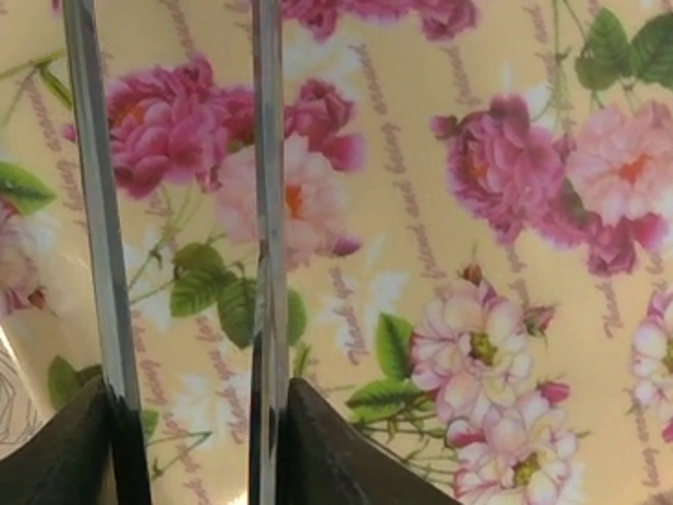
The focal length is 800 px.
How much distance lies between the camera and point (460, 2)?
19.9 cm

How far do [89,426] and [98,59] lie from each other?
9.7 cm

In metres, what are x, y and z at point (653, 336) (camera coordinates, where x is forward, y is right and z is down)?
(0.229, 0.083, 0.023)

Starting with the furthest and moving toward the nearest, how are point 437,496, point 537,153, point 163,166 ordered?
point 537,153, point 163,166, point 437,496

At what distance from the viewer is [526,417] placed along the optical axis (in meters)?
0.221

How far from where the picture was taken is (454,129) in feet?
0.666

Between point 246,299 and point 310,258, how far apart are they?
0.061ft

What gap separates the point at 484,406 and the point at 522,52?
9.0cm

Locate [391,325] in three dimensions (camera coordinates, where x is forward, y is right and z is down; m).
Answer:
(0.206, 0.013, 0.019)

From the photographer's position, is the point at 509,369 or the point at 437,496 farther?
the point at 509,369

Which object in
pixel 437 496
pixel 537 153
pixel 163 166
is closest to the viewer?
pixel 437 496

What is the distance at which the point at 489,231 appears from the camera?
0.210 meters

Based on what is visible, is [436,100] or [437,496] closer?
[437,496]

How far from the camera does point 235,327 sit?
0.641ft

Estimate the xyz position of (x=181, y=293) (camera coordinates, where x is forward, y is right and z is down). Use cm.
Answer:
(19.1, -3.8, 1.0)

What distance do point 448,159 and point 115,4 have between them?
3.45 inches

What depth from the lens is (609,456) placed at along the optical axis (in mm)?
231

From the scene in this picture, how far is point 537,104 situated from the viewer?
0.208 meters

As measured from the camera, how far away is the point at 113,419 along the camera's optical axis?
128mm

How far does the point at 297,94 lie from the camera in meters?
0.191

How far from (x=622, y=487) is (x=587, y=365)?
0.039 metres

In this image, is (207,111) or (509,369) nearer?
(207,111)

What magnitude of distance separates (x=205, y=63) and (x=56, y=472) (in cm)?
11.6
